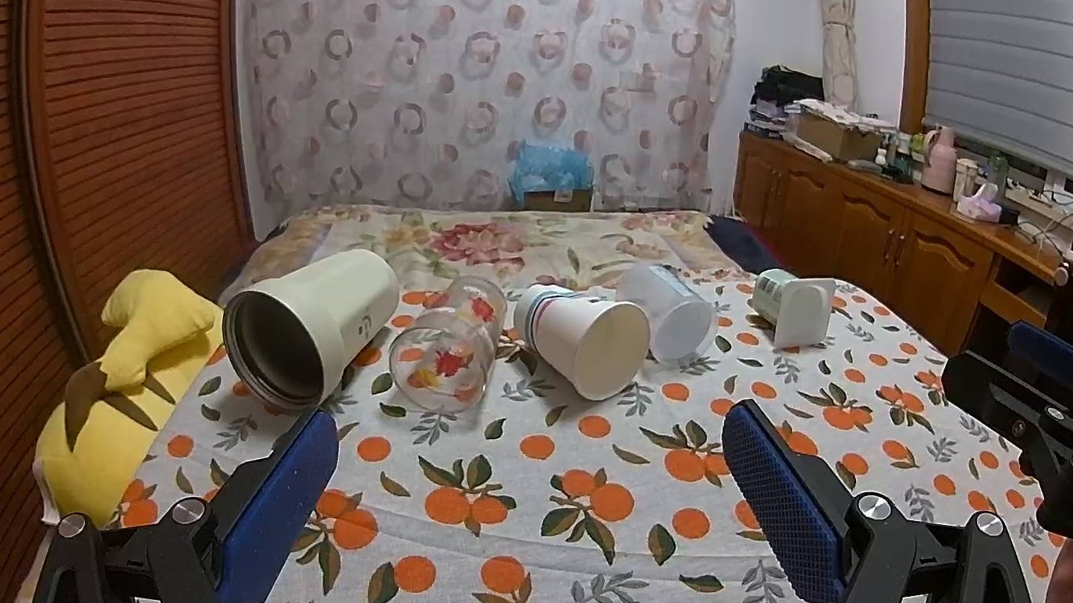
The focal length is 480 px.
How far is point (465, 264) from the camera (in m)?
1.209
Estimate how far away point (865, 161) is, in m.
1.518
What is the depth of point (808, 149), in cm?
172.3
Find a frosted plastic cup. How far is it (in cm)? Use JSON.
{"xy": [681, 318], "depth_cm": 34.8}
